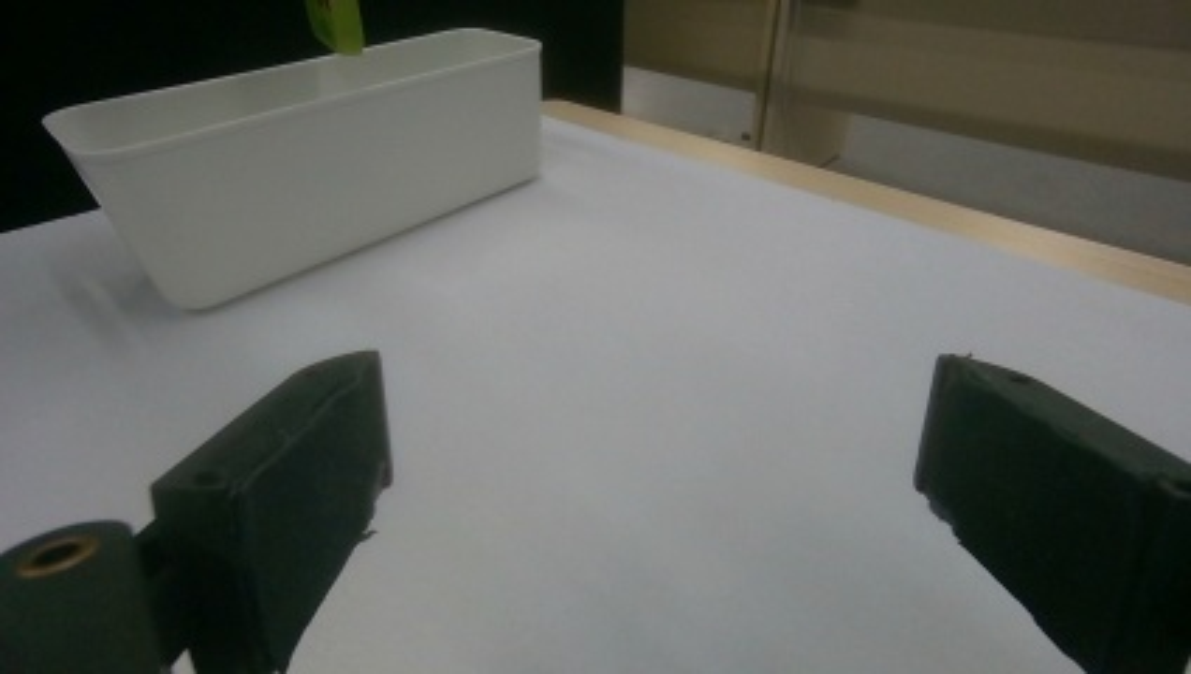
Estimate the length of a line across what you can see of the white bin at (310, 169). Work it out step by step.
True size ≈ 26.4 cm
Opposite edges: (109, 220), (540, 48)
Apparent size = √((540 - 109)² + (220 - 48)²) = 464 px
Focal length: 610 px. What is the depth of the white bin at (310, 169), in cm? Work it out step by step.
Distance = focal length · true size / apparent size = 610 · 26.4 / 464 = 34.7 cm
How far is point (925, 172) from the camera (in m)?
2.174
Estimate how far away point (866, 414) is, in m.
0.263
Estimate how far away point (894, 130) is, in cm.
235.2
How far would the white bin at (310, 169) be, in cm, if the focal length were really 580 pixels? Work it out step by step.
Distance = focal length · true size / apparent size = 580 · 26.4 / 464 = 33.0 cm
